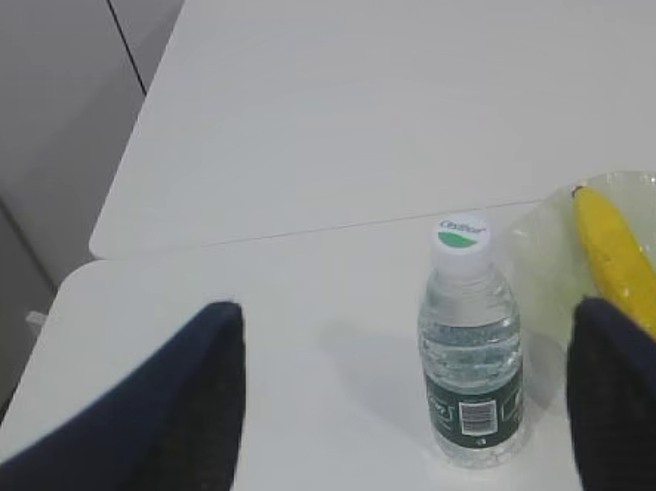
The Euclidean distance from the gripper fingertips to the yellow banana is 425 mm.
The forward offset of the bottle near column 468, row 326 from the gripper's fingertips along the approach axis is 224 mm.
Relative to my fingers, the bottle near column 468, row 326 is on my right.
Counting only the direction the gripper points, the white cap is ahead of the jaw tips by 215 mm.
